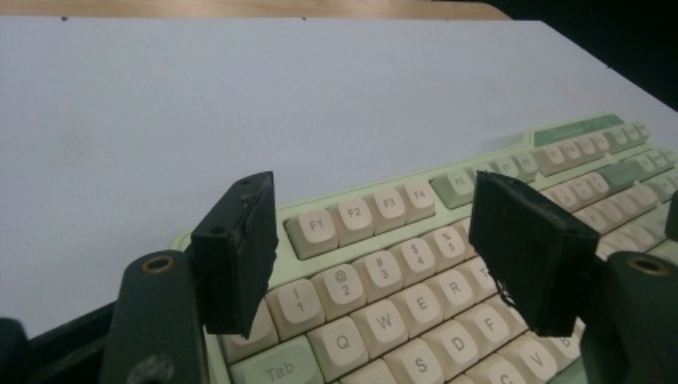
Which object lies further away from the lens, the keyboard @ (384,312) or the spot at (32,180)?
Answer:
the spot at (32,180)
How far is the spot at (450,212) from where the picture was taken? Roughly is fine.
Answer:
18 cm
ok so the spot at (533,164) and the spot at (398,88), which one is further away from the camera in this shot
Answer:
the spot at (398,88)
distance camera the spot at (229,165)
Roughly is fine.
Answer:
20 cm
What is the distance between the camera and the spot at (619,152)? Roughly is fine.
Answer:
26 cm
